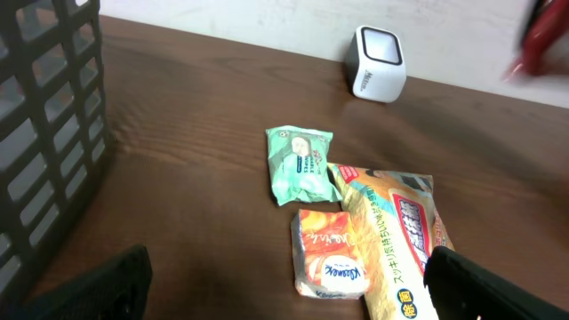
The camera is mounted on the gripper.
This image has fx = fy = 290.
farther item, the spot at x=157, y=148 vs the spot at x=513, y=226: spot at x=513, y=226
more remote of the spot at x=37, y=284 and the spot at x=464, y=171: spot at x=464, y=171
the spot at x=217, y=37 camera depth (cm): 54
